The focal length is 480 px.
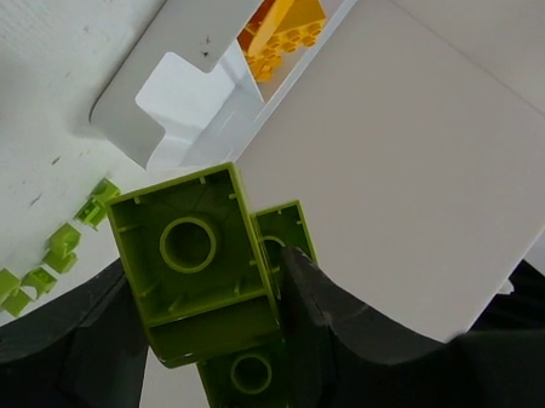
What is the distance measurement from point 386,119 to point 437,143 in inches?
3.96

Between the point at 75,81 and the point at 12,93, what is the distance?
0.04 metres

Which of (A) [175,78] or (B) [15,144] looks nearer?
(B) [15,144]

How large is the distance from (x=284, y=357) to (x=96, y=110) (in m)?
0.15

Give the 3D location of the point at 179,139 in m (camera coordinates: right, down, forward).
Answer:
(-0.082, -0.057, 0.416)

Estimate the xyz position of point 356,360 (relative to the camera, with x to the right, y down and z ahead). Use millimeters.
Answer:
(11, 21, 64)

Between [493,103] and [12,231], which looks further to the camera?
[493,103]

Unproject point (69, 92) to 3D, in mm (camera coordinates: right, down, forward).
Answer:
(-87, -48, 196)

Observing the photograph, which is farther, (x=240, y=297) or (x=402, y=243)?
(x=402, y=243)

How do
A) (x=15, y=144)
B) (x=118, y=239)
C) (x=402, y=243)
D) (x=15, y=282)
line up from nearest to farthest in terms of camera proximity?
(x=118, y=239)
(x=15, y=144)
(x=15, y=282)
(x=402, y=243)

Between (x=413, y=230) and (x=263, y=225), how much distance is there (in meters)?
0.73

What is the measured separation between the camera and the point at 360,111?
33.72 inches

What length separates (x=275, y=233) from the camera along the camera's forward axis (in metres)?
0.17

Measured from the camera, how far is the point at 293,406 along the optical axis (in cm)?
14.7

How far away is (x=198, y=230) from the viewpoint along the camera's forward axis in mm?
126

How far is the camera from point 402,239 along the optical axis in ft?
2.82

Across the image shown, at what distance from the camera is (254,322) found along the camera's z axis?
4.87 inches

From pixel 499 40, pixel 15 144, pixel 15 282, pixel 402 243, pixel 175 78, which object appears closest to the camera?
pixel 15 144

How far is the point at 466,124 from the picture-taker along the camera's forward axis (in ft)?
2.84

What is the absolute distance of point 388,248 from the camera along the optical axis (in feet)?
2.81

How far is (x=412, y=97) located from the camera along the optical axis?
2.825 ft

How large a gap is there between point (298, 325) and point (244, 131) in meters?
0.45

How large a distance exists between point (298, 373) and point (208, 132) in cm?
38.3
